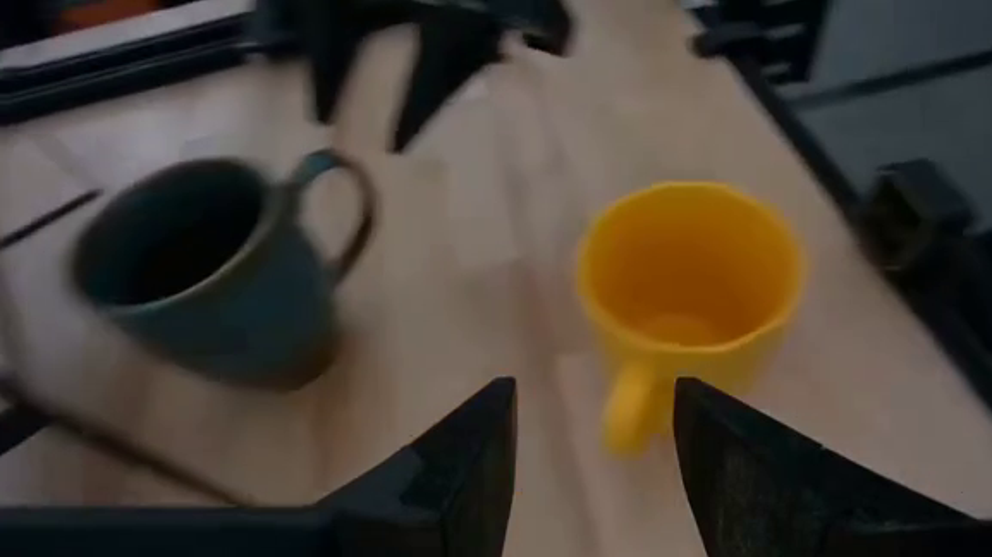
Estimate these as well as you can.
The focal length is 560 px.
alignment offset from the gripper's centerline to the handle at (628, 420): 1.7 cm to the right / 5.3 cm down.
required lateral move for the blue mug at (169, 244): Left.
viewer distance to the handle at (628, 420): 20.6 cm.
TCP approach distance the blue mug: 18.9 cm.
